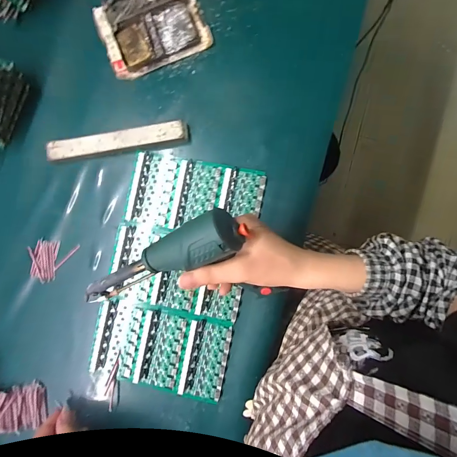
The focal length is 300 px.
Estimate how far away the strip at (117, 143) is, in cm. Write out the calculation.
Edges: (46, 152), (188, 129)
Physical size ≈ 20.4 cm
Apparent size = √((188 − 46)² + (152 − 129)²) = 144 px
Depth = focal length × physical size ÷ apparent size = 300 × 20.4 ÷ 144 = 42.5 cm
